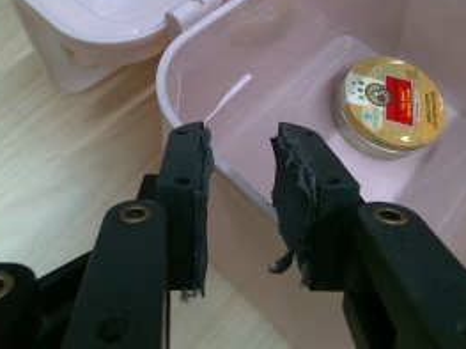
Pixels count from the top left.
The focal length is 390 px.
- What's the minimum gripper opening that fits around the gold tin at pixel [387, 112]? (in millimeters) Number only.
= 68
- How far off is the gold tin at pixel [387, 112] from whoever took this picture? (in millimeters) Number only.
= 247
